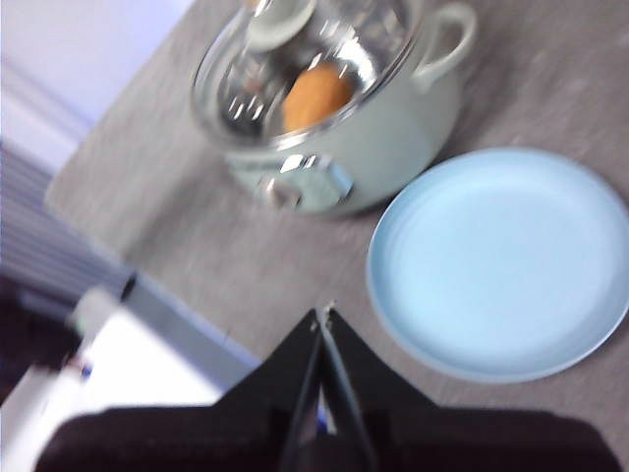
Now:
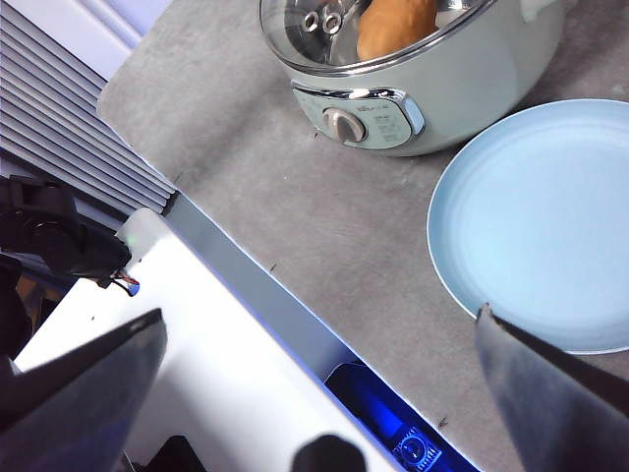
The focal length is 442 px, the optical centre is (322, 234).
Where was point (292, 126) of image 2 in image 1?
[236, 200]
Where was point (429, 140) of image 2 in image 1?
[359, 197]
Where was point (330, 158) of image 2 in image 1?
[275, 224]
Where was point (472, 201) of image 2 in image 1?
[405, 248]
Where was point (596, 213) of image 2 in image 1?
[512, 247]
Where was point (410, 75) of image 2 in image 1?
[333, 144]
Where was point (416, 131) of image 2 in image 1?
[346, 191]
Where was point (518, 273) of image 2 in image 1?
[454, 310]
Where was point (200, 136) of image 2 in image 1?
[149, 217]
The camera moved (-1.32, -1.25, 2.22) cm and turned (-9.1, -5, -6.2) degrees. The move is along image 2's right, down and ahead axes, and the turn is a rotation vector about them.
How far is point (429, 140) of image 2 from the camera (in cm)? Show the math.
Same point in image 1: (359, 197)
Lens distortion: small
With the camera's turn undone = (359, 197) rotated by (9.1, 5, 6.2) degrees = (408, 131)
Disparity in x = 408 - 429 = -21 px
Pixels from centre = 408 - 322 = 86 px
Depth = (focal length × move right - pixels from centre × move ahead) / disparity = (442 × (-1.32) - 86 × 2.22) / (-21) = (-583.44 - 190.92) / (-21) = -774.36 / (-21) = 36.9 cm
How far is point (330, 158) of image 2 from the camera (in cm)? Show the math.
Same point in image 1: (275, 224)
Lens distortion: small
With the camera's turn undone = (275, 224) rotated by (9.1, 5, 6.2) degrees = (318, 150)
Disparity in x = 318 - 330 = -12 px
Pixels from centre = 318 - 322 = -4 px
Depth = (focal length × move right - pixels from centre × move ahead) / disparity = (442 × (-1.32) - (-4) × 2.22) / (-12) = (-583.44 - (-8.88)) / (-12) = -574.56 / (-12) = 47.9 cm
